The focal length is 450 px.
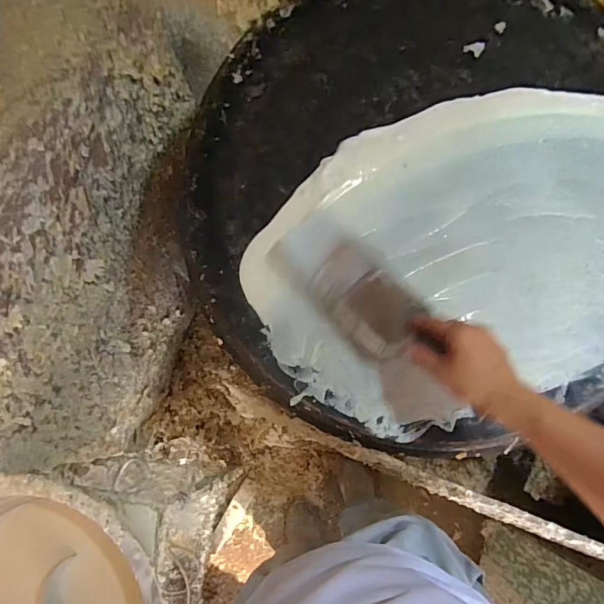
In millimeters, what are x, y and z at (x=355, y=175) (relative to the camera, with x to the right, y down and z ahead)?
(67, -142, 584)

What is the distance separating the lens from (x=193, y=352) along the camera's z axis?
1217mm

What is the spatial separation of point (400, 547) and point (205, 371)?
850mm

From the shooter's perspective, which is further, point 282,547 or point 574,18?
point 282,547

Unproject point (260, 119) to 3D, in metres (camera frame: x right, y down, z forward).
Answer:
(-0.050, -0.214, 0.617)

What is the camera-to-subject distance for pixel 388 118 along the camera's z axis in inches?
23.84

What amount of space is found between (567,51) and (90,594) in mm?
1015

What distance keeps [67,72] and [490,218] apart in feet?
1.862

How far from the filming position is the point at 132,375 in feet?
3.255

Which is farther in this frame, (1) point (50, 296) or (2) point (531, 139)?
(1) point (50, 296)

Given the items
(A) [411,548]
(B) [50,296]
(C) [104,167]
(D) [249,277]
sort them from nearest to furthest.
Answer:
(A) [411,548]
(D) [249,277]
(B) [50,296]
(C) [104,167]

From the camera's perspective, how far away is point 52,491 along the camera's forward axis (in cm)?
58.9

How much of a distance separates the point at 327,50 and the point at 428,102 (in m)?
0.141

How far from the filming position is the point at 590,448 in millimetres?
335

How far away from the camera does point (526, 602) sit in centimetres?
82.1

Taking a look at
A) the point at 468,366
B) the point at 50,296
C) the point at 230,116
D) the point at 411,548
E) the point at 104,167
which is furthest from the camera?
the point at 104,167

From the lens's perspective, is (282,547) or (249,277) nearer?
(249,277)

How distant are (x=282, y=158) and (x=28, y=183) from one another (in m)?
0.322

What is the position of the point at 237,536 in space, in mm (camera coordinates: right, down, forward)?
(-180, 663, 1150)

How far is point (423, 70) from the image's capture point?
2.020ft

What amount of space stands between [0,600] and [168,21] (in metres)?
0.999

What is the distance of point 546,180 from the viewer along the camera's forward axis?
1.869 feet

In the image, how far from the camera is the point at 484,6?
638 millimetres
